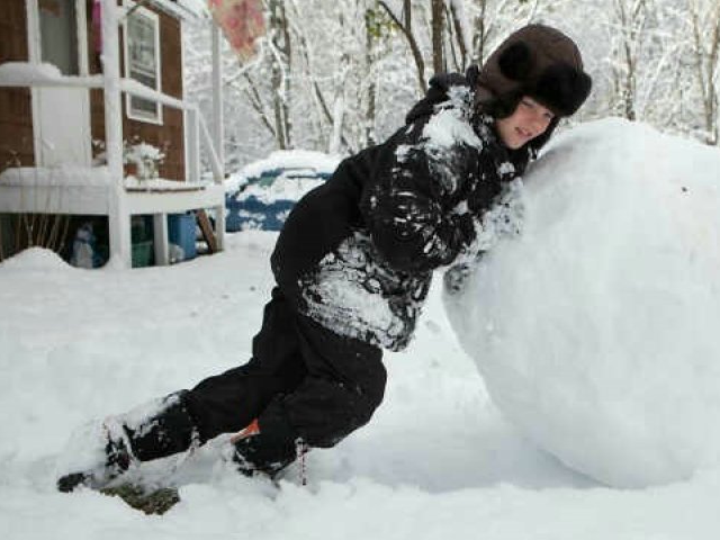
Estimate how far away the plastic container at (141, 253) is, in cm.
728.5
